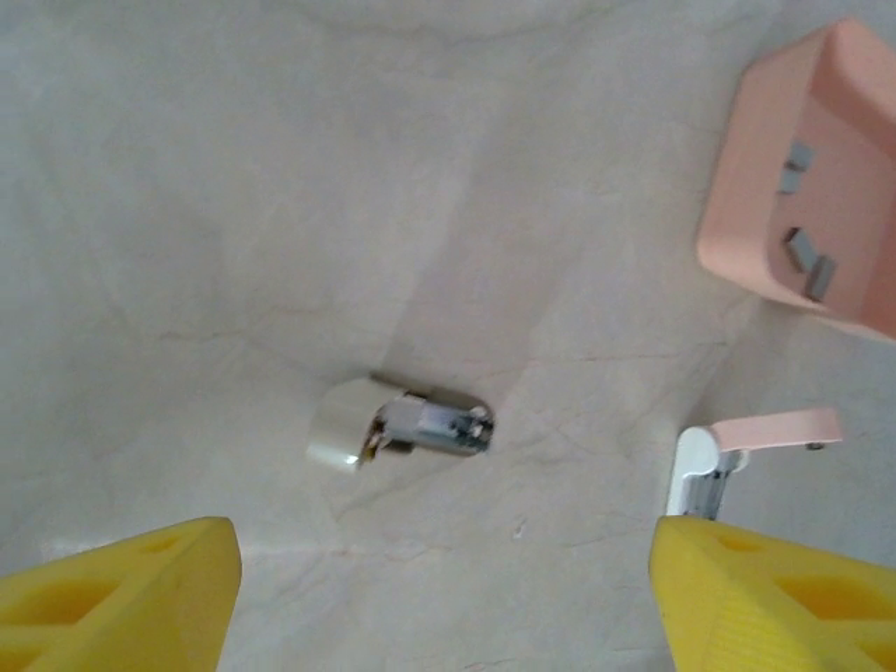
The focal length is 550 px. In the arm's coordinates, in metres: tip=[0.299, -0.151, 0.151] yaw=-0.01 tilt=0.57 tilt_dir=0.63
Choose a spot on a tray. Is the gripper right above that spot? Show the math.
Tray: at (756, 168)
Going straight down, the gripper lands at: (332, 440)
Offset right in the picture ≈ 0.216 m
Offset up in the picture ≈ 0.093 m
Picture right, in the arm's axes = (cos(yaw), sin(yaw)) = (cos(-0.01), sin(-0.01)) = (1.000, -0.010)
Picture up, in the arm's axes = (-sin(yaw), cos(yaw)) = (0.010, 1.000)
Move = offset right * picture right + offset up * picture up = 0.216 * (1.000, -0.010) + 0.093 * (0.010, 1.000) = (0.217, 0.091) m
Goal = tip + move = (0.299, -0.151) + (0.217, 0.091) = (0.516, -0.060) m
Distance to move = sqrt(0.217^2 + 0.091^2) = 0.235 m
Lined up (within 0.02 m)? 0.235 >= 0.02, so no
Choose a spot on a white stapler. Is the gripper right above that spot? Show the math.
White stapler: at (399, 427)
Going straight down, the gripper lands at: (332, 440)
Offset right in the picture ≈ 0.038 m
Offset up in the picture ≈ -0.014 m (measured in the arm's xy plane; from this camera angle, the point appears above the landing spot)
Picture right, in the arm's axes = (cos(yaw), sin(yaw)) = (cos(-0.01), sin(-0.01)) = (1.000, -0.010)
Picture up, in the arm's axes = (-sin(yaw), cos(yaw)) = (0.010, 1.000)
Move = offset right * picture right + offset up * picture up = 0.038 * (1.000, -0.010) + (-0.014) * (0.010, 1.000) = (0.038, -0.014) m
Goal = tip + move = (0.299, -0.151) + (0.038, -0.014) = (0.337, -0.165) m
Distance to move = sqrt(0.038^2 + (-0.014)^2) = 0.040 m
Lined up (within 0.02 m)? 0.040 >= 0.02, so no
